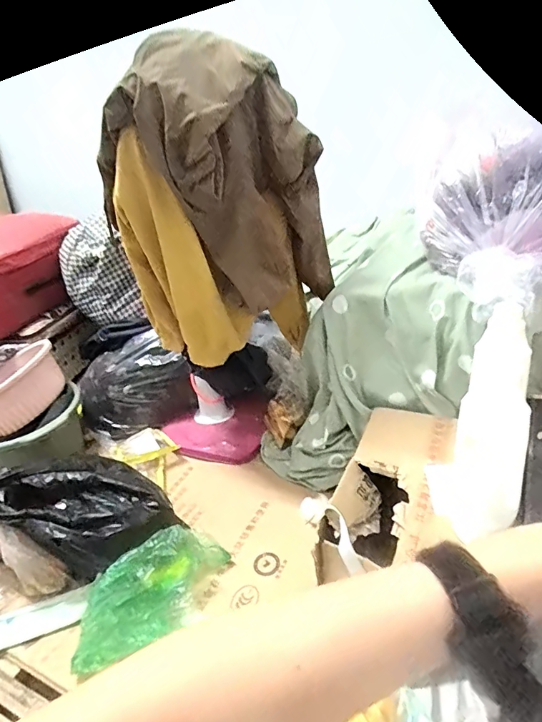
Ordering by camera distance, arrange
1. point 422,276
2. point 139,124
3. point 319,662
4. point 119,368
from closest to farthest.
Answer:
point 319,662 < point 139,124 < point 422,276 < point 119,368

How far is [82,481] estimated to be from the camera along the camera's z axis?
3.679 feet

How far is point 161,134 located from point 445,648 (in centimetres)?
91.9

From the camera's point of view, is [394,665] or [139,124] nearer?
[394,665]

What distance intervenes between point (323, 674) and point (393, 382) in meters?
1.01

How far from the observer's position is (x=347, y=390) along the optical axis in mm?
1214

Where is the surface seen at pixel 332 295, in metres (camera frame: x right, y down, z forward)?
(0.161, -0.172, 1.184)

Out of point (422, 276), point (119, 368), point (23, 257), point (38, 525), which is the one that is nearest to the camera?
point (38, 525)

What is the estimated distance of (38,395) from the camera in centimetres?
135.2

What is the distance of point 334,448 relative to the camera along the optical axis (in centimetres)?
125.1

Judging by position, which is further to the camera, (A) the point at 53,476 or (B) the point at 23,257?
(B) the point at 23,257

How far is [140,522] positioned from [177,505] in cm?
26.2

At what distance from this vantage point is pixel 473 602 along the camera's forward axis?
0.19 meters

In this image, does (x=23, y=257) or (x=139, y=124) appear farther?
(x=23, y=257)

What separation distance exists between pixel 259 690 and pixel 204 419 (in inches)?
55.66

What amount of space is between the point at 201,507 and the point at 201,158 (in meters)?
0.90

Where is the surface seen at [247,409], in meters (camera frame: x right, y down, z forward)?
(-0.080, 0.167, 1.557)

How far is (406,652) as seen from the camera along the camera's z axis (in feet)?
0.64

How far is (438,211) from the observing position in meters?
1.02

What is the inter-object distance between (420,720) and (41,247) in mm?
1880

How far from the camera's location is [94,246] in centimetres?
166.4

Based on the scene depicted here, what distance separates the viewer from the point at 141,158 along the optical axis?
92.2 cm

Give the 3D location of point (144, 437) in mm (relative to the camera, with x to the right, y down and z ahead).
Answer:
(-421, 254, 1501)
